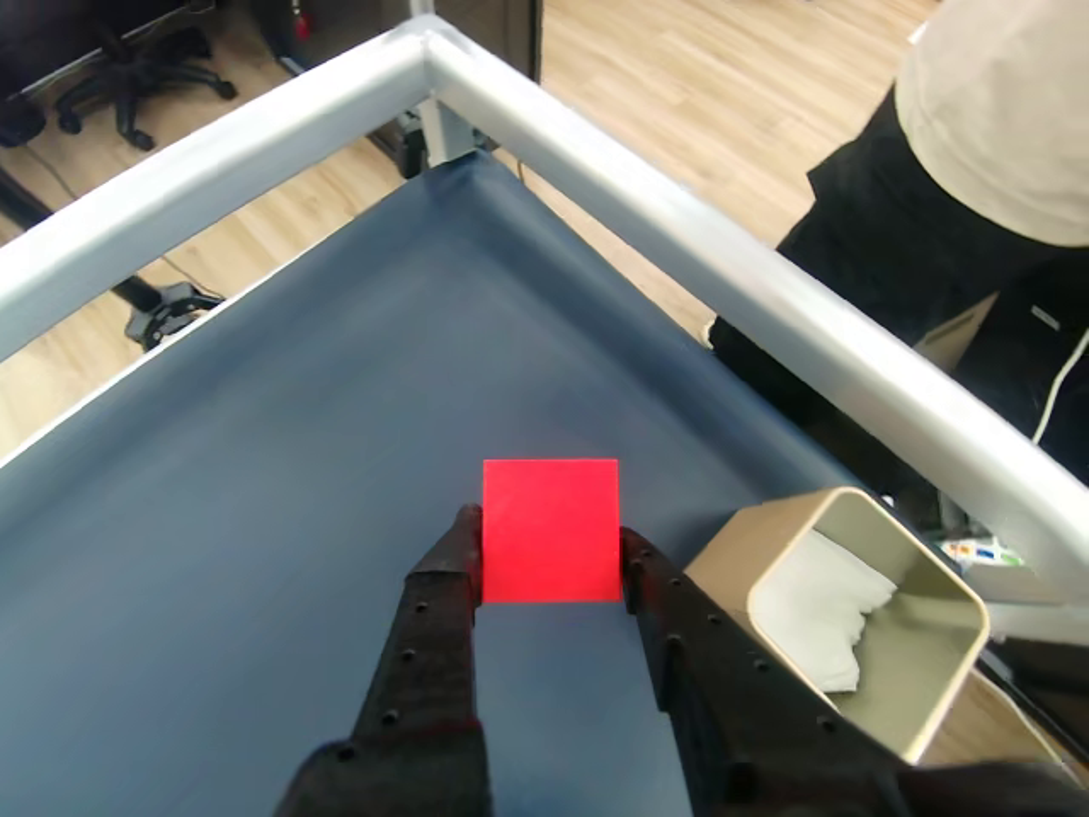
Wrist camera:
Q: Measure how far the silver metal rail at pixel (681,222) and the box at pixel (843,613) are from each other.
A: Approximately 21cm
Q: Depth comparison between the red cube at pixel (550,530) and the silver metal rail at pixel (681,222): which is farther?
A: The silver metal rail
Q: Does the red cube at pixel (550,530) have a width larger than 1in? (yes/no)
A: Yes
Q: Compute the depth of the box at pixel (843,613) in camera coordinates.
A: Approximately 21cm
